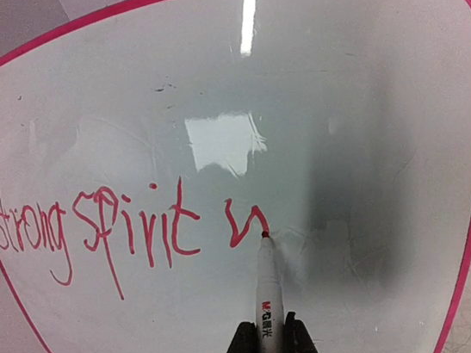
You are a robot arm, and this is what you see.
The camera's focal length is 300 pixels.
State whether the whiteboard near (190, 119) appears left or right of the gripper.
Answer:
Left.
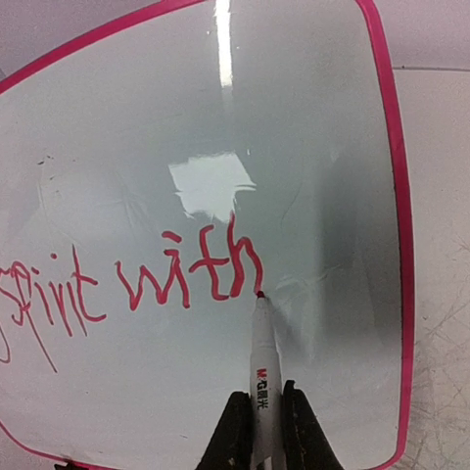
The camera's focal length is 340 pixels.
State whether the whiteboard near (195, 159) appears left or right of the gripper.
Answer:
Left.
